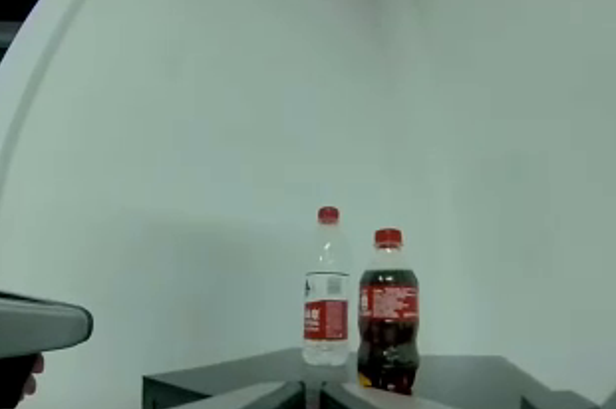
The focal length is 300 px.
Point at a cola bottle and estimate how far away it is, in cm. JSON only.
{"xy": [390, 312], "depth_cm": 26.9}
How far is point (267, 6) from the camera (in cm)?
76.2
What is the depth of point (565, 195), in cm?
47.6
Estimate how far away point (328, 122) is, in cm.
77.5
